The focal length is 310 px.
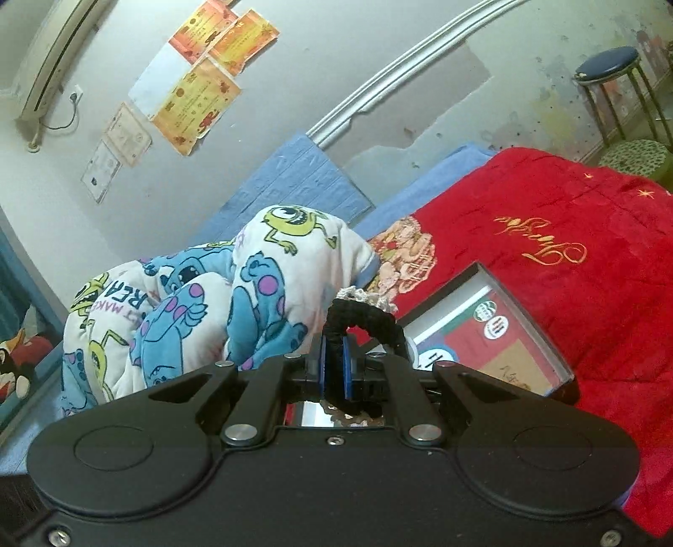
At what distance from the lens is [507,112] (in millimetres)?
954

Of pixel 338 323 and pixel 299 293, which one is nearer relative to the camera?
pixel 338 323

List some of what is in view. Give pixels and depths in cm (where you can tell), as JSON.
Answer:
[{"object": "soft black-and-white crocheted ring", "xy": [363, 319]}, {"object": "shallow black cardboard tray", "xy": [527, 324], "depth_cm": 25.1}]

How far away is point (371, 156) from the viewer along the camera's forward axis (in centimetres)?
108.5

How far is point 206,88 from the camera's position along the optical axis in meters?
1.013

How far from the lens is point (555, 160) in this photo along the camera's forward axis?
44.5cm

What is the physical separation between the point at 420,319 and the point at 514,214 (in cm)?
22.2

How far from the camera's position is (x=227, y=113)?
1055 mm

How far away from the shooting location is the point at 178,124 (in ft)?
3.531

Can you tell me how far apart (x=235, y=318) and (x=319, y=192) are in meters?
0.749

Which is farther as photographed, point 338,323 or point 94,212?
point 94,212

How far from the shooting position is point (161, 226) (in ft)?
4.164

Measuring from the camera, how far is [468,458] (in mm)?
45

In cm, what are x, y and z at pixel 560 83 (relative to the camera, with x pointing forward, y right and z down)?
(86.1, 91.4, -73.3)

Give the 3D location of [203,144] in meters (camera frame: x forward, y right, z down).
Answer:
(1.108, -0.524, -0.477)

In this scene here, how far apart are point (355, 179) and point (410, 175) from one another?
8.05 inches

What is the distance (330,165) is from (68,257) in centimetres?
125.5
